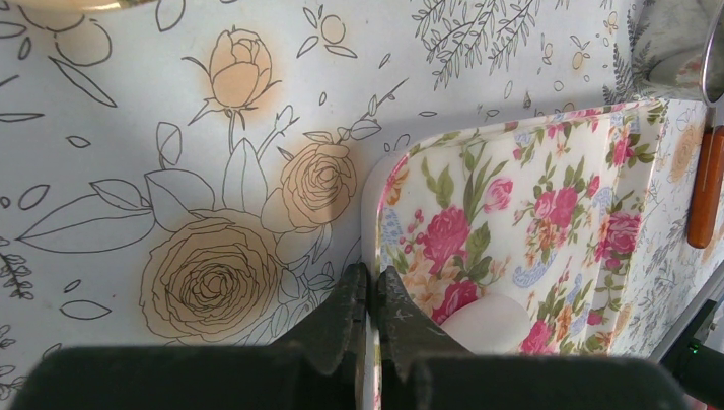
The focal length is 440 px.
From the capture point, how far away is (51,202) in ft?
0.30

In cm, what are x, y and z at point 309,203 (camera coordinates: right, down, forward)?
(-1.6, 0.0, 13.2)

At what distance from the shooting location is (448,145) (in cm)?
15.7

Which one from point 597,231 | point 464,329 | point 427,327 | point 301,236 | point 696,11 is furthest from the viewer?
point 597,231

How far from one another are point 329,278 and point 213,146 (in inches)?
2.29

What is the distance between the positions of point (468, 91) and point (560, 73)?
6.4 centimetres

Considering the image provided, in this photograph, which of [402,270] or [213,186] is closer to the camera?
[213,186]

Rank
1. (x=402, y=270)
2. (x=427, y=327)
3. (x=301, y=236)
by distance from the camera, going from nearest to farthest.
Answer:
(x=427, y=327) → (x=301, y=236) → (x=402, y=270)

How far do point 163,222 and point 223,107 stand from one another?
0.03 m

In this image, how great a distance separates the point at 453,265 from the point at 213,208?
103 mm

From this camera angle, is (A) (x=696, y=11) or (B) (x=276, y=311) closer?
(B) (x=276, y=311)

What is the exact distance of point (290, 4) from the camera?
113 mm

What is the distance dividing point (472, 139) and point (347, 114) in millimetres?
55

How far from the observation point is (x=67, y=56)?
0.09 metres

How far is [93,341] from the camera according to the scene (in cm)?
10.5

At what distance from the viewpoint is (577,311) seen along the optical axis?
275 millimetres

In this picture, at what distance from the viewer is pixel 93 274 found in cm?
10.1

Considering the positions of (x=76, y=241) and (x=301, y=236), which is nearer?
(x=76, y=241)

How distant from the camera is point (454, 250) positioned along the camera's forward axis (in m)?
0.18

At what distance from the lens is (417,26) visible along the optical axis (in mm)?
139

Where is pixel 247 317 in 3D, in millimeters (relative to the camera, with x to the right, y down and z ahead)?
(-34, 33, 129)

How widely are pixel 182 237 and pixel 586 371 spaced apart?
10.1cm

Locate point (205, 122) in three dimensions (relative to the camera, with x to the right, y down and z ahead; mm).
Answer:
(-38, -20, 108)
